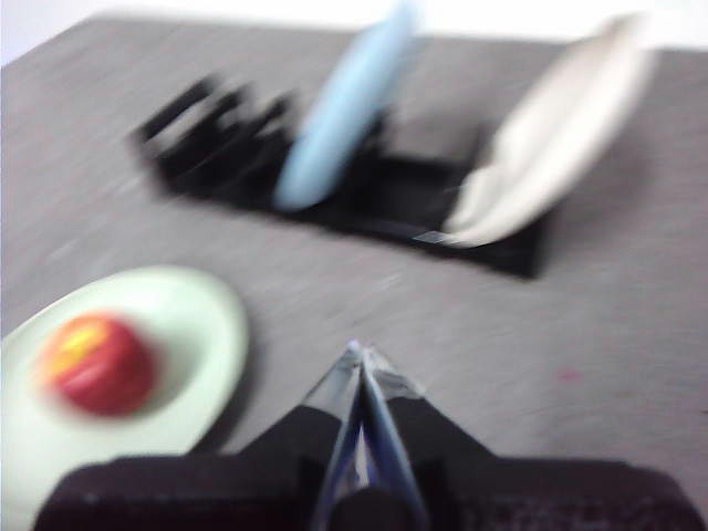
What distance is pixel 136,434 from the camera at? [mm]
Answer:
356mm
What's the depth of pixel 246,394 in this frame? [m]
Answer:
0.369m
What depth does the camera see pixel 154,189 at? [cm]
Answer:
55.4cm
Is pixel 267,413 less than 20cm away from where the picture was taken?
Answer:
nope
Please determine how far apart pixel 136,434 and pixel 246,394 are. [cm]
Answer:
7.9cm
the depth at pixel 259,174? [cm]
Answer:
51.9cm
